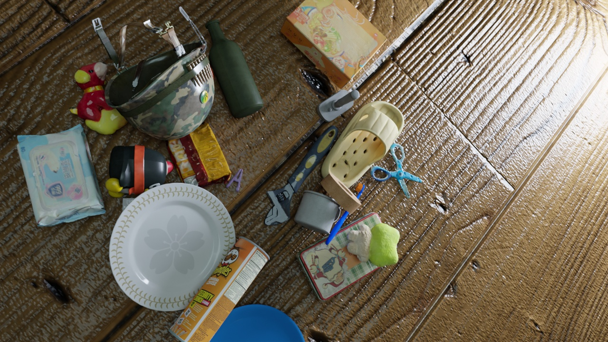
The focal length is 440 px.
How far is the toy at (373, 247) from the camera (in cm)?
91.5
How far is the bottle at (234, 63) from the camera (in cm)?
92.2
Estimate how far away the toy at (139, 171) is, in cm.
82.9
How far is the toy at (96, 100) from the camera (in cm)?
84.6
